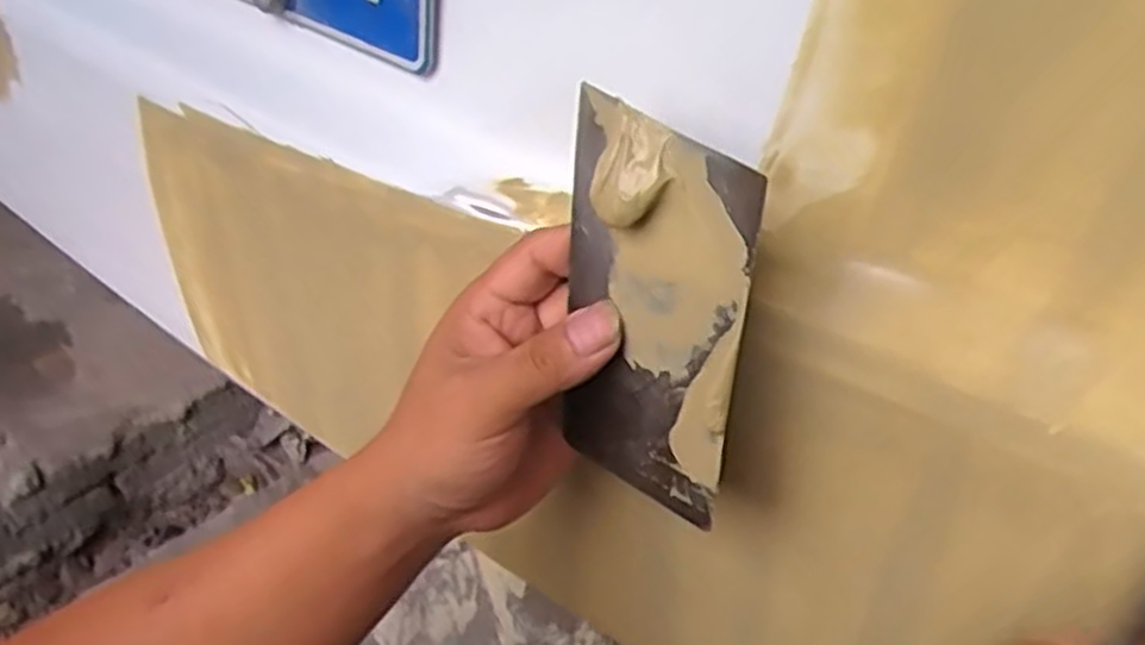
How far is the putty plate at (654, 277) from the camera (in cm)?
29.5
